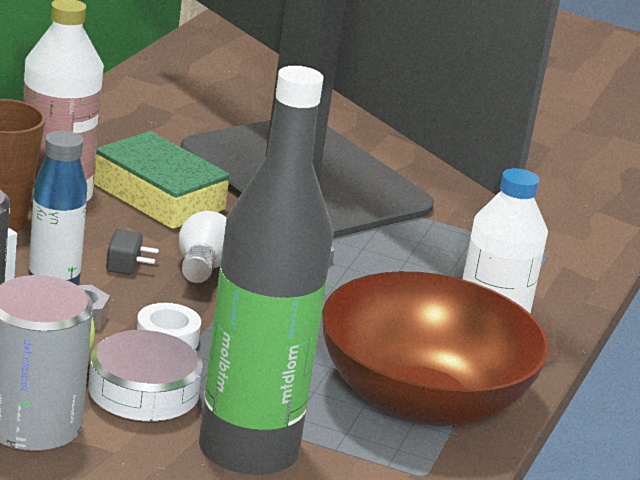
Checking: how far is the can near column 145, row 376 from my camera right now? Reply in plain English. About 4.5 ft.
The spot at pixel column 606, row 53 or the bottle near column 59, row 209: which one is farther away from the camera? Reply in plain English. It's the spot at pixel column 606, row 53.
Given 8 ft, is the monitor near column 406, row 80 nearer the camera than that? yes
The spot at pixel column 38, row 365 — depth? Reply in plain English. Approximately 4.2 ft.
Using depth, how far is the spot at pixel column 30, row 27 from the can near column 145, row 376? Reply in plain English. Estimated: 2.9 ft.
